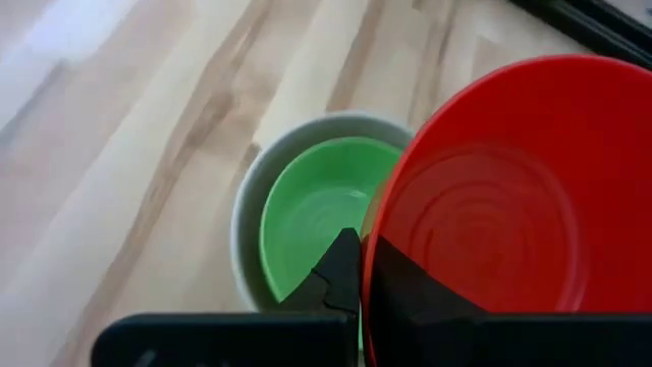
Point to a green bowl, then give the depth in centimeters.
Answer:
[317, 208], 23.8 centimeters

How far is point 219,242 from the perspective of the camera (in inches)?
9.06

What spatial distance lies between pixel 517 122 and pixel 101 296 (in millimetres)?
242

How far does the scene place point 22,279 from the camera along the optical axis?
19.3 cm

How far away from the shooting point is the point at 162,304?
0.209 meters

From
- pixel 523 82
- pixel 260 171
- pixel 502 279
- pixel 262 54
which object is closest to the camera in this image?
pixel 523 82

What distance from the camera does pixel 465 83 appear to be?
1.139 ft

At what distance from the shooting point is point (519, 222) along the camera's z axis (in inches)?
5.15

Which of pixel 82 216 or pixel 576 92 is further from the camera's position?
pixel 82 216

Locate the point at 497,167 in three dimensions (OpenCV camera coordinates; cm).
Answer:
(6.6, -0.8, 12.9)

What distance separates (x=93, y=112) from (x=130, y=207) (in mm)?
76

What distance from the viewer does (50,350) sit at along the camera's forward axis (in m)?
0.187

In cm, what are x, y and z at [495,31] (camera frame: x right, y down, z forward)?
(19.9, -18.6, 39.0)

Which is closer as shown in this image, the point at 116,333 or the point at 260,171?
the point at 116,333

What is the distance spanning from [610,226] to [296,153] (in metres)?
0.154

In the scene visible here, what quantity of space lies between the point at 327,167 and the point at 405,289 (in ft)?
0.533

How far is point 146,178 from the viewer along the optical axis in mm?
229

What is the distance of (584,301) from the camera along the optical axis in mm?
136
